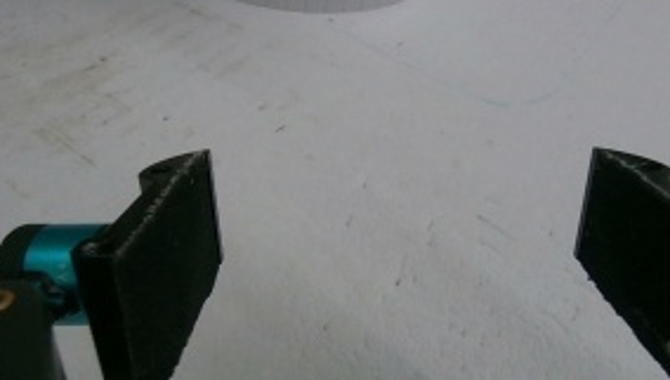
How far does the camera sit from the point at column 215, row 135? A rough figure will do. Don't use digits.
One hundred ninety-six millimetres.
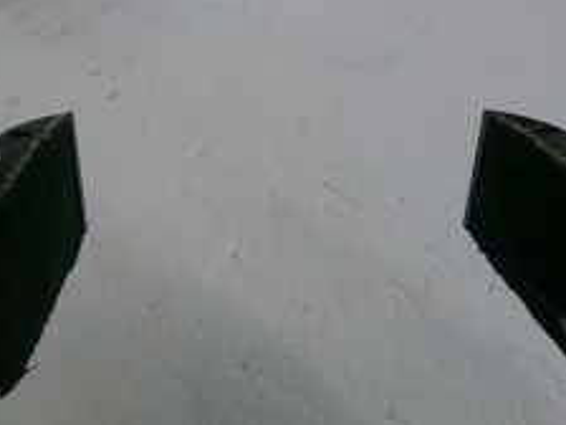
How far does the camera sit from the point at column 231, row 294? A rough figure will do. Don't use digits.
One hundred fifty-two millimetres.
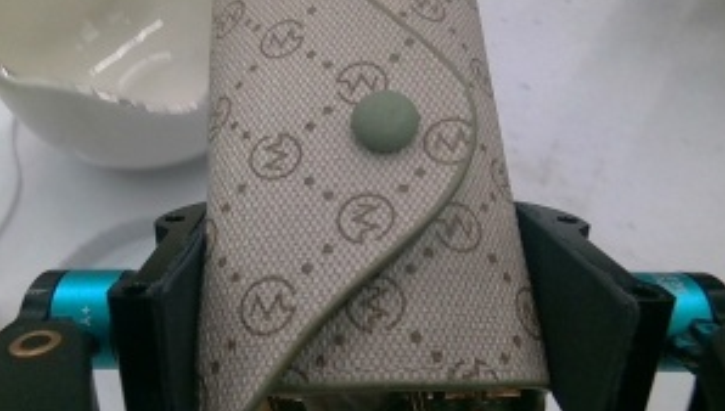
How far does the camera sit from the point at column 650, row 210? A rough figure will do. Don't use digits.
Two hundred fifty-four millimetres.
